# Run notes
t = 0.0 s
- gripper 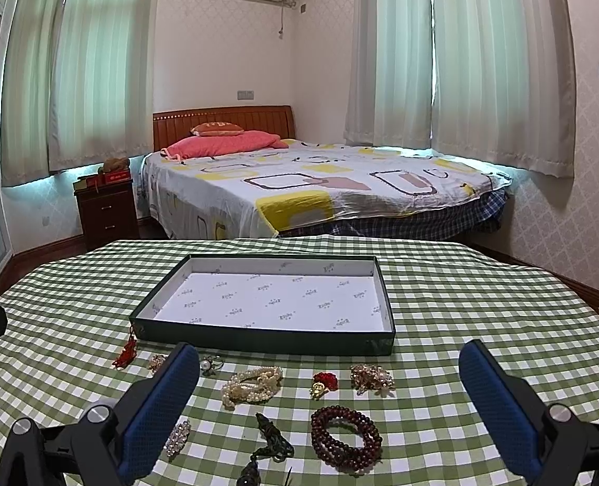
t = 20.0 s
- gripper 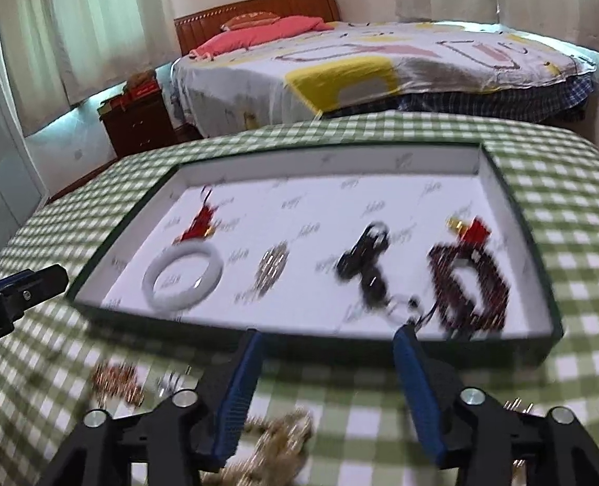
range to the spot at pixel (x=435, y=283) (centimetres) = 18.3
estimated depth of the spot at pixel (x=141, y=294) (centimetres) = 23.9
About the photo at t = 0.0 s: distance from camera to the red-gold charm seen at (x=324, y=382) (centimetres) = 30.2
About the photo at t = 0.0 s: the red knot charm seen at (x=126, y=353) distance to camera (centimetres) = 33.3
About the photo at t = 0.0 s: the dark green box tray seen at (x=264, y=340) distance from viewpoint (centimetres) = 34.7
